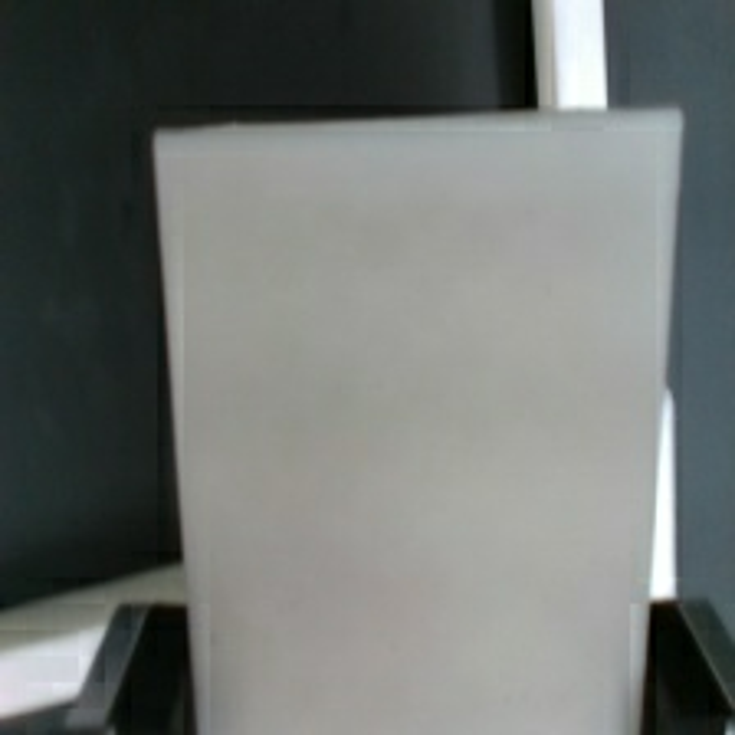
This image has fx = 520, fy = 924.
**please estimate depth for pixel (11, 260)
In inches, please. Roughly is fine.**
10 in

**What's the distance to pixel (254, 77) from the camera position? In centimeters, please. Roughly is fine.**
25 cm

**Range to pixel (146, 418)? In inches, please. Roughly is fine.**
11 in

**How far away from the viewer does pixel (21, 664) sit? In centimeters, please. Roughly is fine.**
27 cm

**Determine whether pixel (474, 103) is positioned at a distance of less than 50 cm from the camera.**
yes

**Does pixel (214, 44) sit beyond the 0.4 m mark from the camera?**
no

